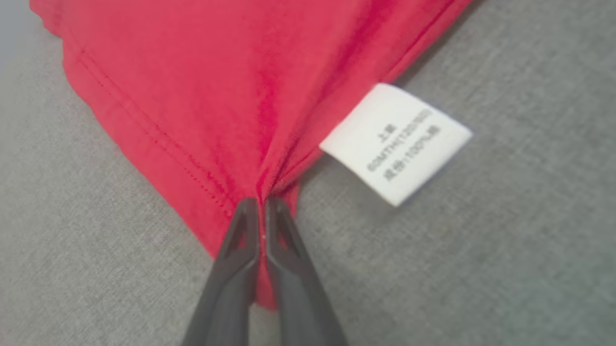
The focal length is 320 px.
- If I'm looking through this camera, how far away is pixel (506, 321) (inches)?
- 3.5 in.
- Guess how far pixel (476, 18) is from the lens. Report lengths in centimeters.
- 11.5 cm.
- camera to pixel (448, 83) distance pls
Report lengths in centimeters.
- 11.1 cm.
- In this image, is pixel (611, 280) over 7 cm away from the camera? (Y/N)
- Y.
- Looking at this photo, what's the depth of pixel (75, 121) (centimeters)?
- 16.3 cm.
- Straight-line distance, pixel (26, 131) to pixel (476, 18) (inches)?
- 9.5 in.
